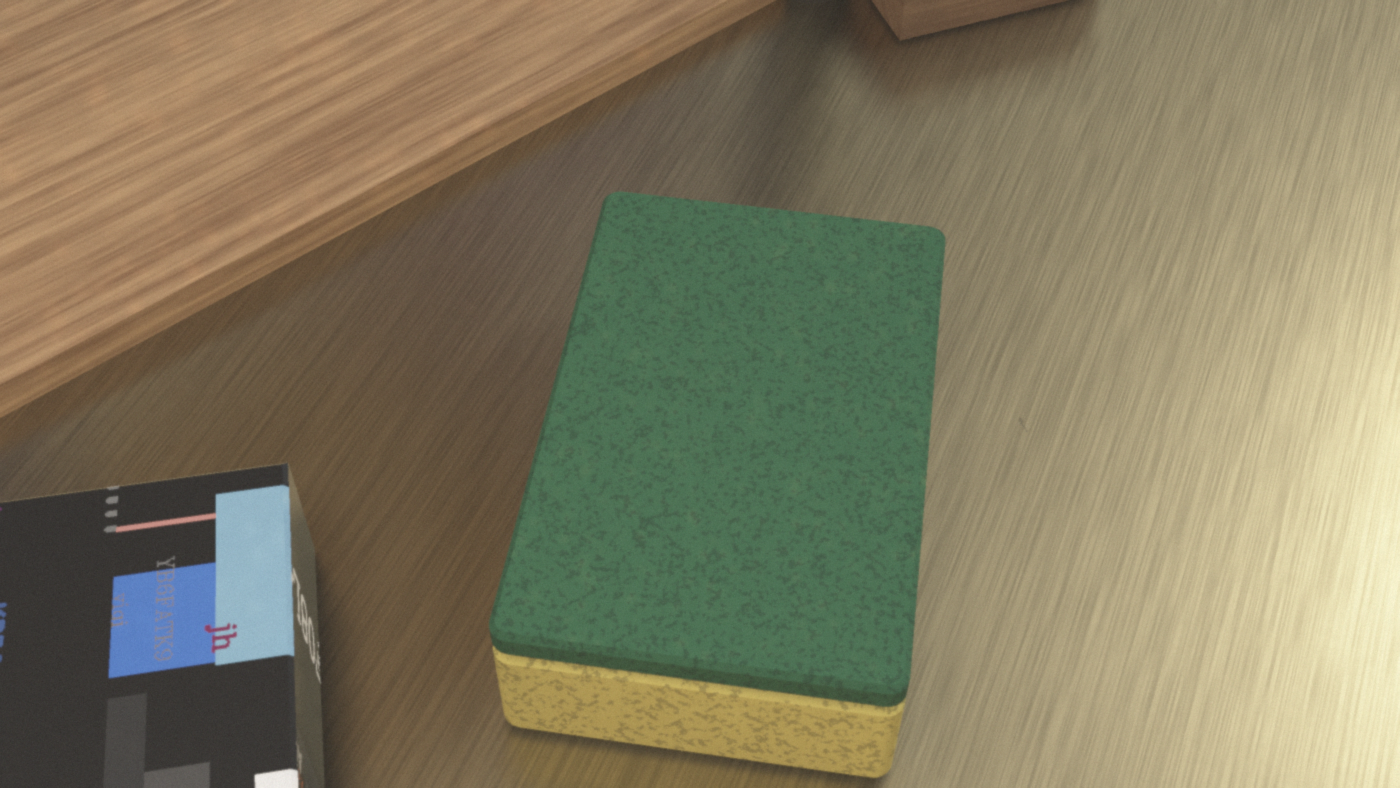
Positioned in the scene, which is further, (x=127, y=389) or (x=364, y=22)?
(x=364, y=22)

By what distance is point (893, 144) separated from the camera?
36.8 cm

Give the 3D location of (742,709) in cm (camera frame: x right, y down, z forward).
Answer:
(0.7, 4.9, 25.8)

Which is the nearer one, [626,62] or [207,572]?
[207,572]

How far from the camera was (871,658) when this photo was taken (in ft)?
0.820

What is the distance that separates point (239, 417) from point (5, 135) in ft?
0.310

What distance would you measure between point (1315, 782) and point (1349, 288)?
116 millimetres

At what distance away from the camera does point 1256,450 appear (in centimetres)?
31.5

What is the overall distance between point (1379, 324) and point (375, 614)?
20.8cm

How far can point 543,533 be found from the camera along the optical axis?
264 millimetres

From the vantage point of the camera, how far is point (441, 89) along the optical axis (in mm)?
367

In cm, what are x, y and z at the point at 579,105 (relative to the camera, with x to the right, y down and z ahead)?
(-2.7, -6.6, 37.6)

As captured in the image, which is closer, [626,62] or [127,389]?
[127,389]

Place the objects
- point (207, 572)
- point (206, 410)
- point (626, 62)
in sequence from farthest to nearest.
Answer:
point (626, 62) > point (206, 410) > point (207, 572)

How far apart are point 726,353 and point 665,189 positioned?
0.080 meters

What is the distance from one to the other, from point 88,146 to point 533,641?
0.173 m

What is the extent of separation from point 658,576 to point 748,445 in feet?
0.098

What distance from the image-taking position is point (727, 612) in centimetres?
25.5

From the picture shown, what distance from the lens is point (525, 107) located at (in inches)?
14.32

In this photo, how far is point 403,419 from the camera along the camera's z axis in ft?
1.042

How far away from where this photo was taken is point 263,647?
0.833 ft

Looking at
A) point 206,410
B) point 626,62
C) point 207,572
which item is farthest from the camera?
point 626,62

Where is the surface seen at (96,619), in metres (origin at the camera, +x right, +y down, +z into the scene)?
(-0.094, 0.035, 0.257)
